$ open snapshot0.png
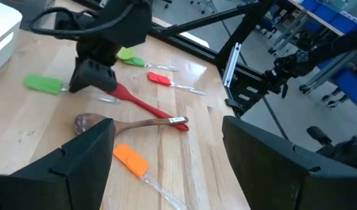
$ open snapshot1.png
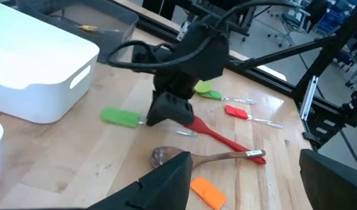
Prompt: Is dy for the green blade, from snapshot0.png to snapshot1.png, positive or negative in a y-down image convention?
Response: positive

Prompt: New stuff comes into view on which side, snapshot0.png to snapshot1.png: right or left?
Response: left

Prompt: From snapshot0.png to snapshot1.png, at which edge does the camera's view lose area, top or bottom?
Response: bottom

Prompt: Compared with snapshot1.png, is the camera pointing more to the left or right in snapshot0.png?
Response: right

